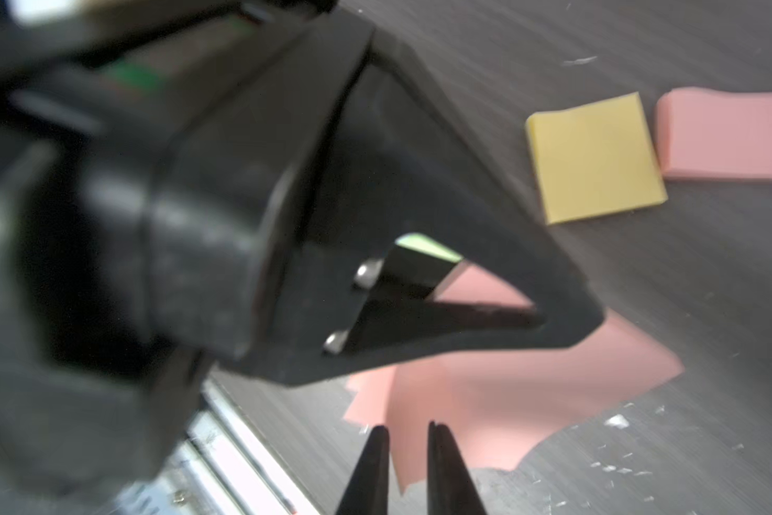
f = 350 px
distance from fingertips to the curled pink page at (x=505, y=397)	3.7 centimeters
